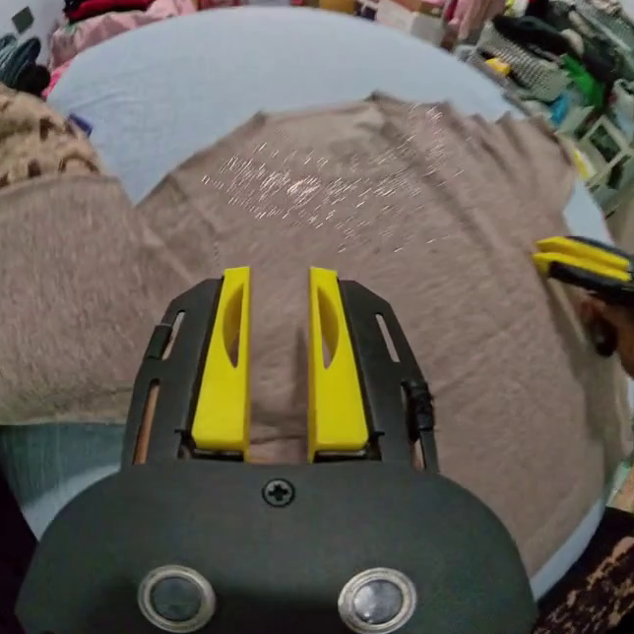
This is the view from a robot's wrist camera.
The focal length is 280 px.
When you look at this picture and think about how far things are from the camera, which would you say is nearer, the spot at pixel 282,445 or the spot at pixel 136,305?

spot at pixel 136,305

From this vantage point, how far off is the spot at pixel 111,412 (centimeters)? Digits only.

14

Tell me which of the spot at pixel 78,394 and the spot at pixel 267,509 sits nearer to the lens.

spot at pixel 267,509

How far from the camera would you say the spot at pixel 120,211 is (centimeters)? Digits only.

15

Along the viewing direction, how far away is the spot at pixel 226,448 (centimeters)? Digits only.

6

